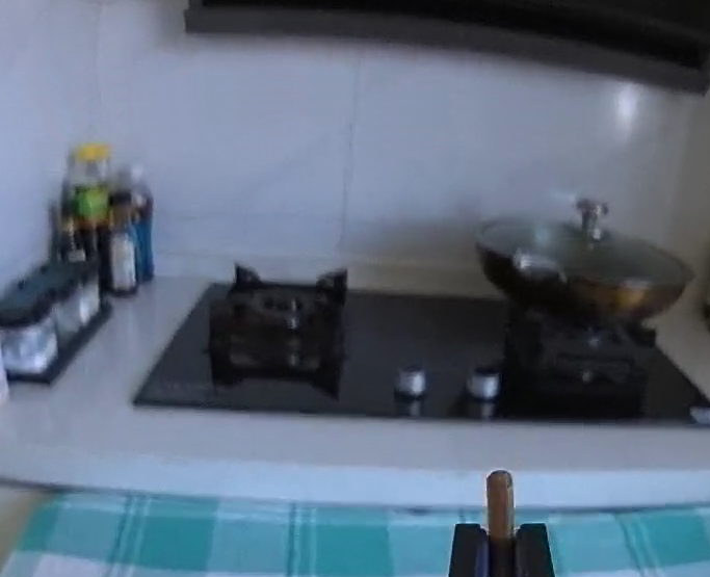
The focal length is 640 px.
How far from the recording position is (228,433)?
69.1cm

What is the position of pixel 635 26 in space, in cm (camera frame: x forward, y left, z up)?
(93.6, -43.8, 45.4)

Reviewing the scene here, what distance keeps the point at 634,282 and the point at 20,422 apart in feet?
2.588

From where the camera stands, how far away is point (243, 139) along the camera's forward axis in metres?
1.196

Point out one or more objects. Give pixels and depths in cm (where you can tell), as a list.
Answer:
- gas hob (427,359)
- brown wooden chopstick (500,515)
- lidded wok (583,276): 78.3 cm

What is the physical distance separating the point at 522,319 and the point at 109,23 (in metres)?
0.957

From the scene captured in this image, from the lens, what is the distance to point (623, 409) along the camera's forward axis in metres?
0.780

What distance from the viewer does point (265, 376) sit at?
2.679ft

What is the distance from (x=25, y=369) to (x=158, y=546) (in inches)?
13.20

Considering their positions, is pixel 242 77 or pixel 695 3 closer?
pixel 695 3

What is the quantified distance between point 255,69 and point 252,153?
161 mm

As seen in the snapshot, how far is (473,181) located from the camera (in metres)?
1.203

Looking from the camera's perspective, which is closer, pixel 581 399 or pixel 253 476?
pixel 253 476

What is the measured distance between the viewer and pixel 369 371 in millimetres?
848

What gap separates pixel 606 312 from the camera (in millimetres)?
784

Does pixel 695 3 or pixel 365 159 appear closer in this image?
pixel 695 3

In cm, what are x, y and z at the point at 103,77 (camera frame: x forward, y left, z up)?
(115.8, 50.8, 42.1)

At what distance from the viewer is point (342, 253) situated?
49.29 inches
